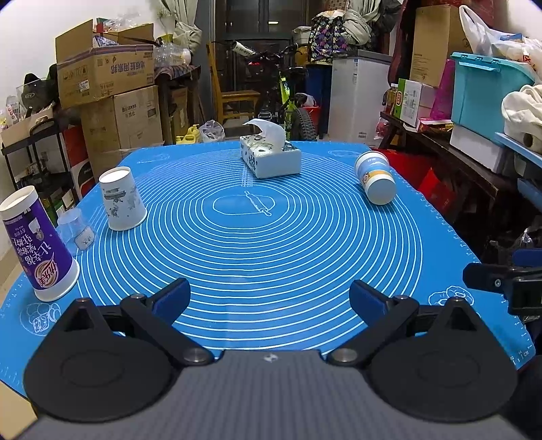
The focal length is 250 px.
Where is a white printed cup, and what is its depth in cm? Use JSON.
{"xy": [122, 200], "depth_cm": 30.5}
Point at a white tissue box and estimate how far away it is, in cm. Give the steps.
Location: (269, 156)
Edges: (266, 120), (274, 177)
Span in pixels = √((274 − 266)² + (177 − 120)²) = 58 px
Physical span ≈ 10.9 cm
Distance from the camera = focal length × physical span / span in pixels = 250 × 10.9 / 58 = 47.0 cm
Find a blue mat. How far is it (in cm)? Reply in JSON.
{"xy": [271, 244], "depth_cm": 30.9}
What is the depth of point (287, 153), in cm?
44.8
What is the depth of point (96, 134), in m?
0.887
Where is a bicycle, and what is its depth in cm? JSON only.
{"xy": [288, 102], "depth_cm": 118.7}
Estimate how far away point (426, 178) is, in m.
0.836
